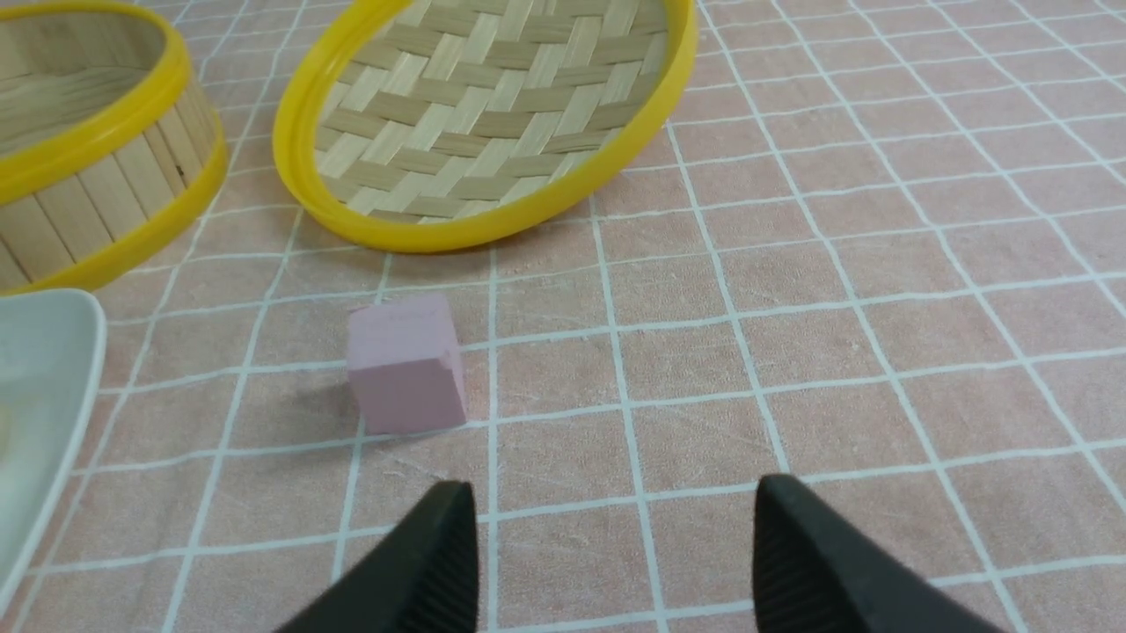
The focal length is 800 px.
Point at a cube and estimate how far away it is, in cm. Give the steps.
Pixel: (406, 364)
Opposite edges: (394, 300), (415, 433)
Apparent span = sqrt((415 - 394)^2 + (433 - 300)^2) = 135 px
Physical span ≈ 4.9 cm
Depth = focal length * physical span / apparent span = 800 * 4.9 / 135 = 29.0 cm
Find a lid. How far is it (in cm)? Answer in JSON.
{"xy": [493, 97], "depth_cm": 42.9}
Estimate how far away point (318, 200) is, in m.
0.393
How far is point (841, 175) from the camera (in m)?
0.391
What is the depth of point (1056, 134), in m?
0.402
